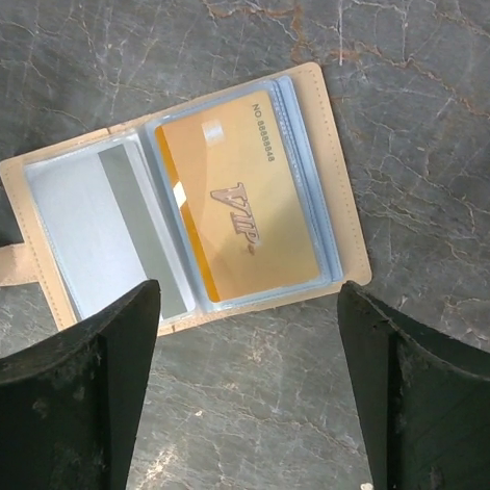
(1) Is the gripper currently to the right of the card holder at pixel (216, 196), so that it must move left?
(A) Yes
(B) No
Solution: A
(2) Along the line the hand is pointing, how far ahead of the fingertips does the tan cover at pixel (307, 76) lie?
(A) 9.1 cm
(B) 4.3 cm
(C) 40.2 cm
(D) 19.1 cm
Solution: A
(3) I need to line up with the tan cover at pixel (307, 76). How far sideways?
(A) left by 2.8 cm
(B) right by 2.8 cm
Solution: B
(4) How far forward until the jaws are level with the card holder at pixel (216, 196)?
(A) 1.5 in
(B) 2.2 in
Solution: B
